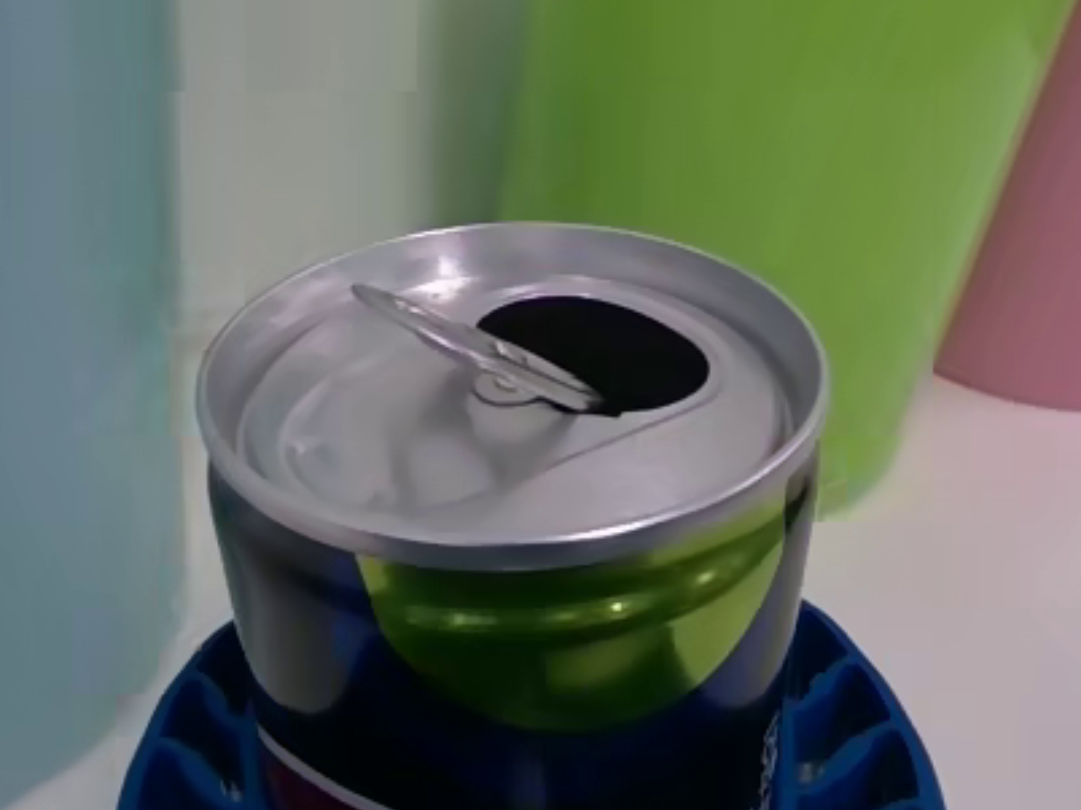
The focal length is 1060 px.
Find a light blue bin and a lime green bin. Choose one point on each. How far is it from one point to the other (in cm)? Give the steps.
Light blue bin: pixel (41, 553), depth ≈ 20.4 cm
Lime green bin: pixel (821, 9), depth ≈ 25.4 cm
Gap in the image plane ≈ 20.2 cm
Depth gap = 25.4 - 20.4 = 5.0 cm
Straight-line distance = √(gap in the image plane² + depth gap²) = √(20.2² + 5.0²) = 20.8 cm
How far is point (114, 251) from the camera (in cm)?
19.4
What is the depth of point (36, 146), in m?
0.168
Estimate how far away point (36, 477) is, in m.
0.196
